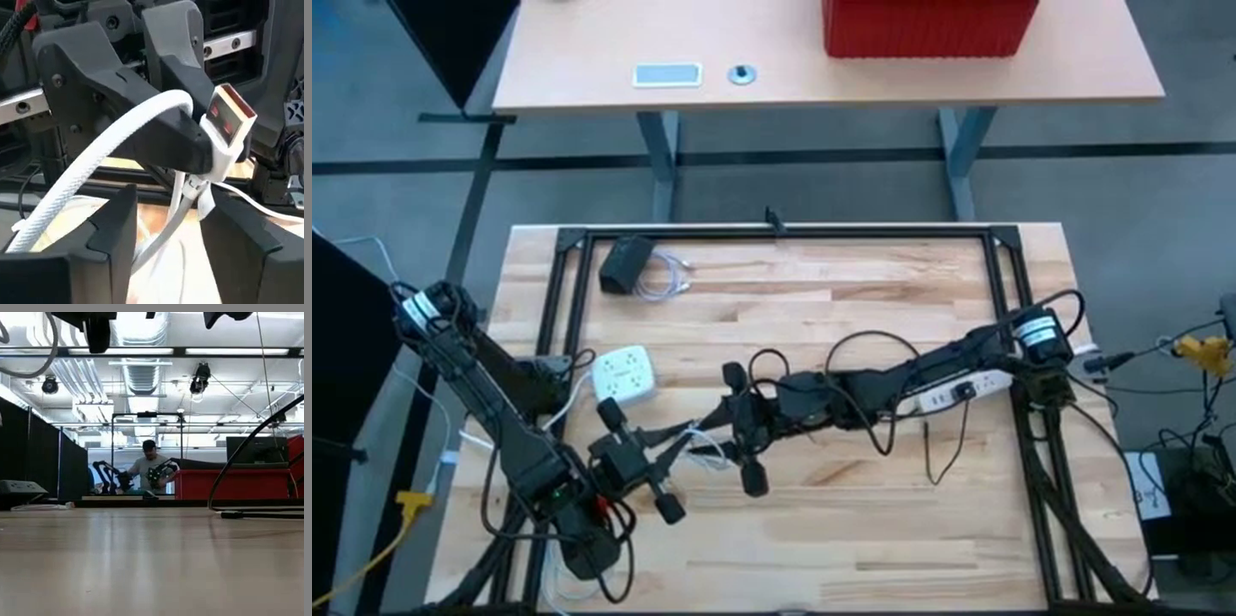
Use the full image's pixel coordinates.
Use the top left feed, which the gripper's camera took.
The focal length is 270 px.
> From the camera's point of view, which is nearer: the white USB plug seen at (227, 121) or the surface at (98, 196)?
white USB plug seen at (227, 121)
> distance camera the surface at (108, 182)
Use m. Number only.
0.502
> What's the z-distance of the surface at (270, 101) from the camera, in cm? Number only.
36.4
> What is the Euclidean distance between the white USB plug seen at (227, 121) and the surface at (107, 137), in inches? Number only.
1.3
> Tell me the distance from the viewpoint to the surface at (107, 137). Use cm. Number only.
7.6
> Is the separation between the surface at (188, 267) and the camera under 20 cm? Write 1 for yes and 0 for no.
0
